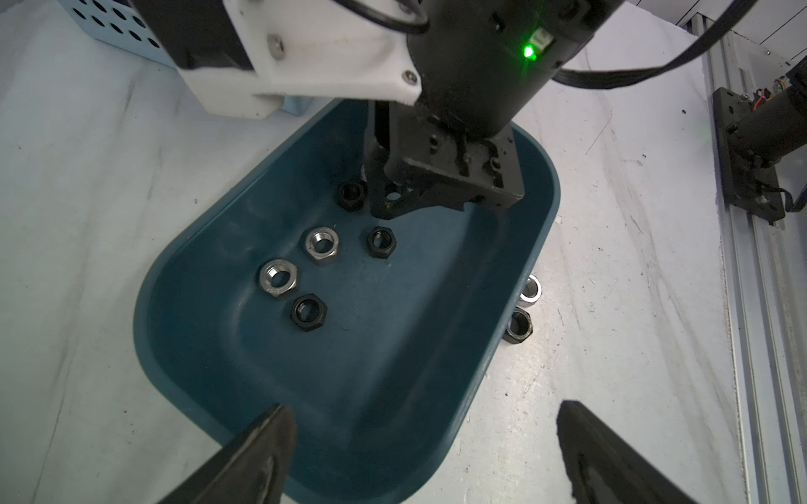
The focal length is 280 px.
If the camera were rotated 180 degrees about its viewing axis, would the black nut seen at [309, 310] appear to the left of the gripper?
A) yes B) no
B) no
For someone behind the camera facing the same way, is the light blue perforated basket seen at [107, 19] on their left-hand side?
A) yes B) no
A) yes
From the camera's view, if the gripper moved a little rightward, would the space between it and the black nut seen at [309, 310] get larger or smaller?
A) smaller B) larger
B) larger
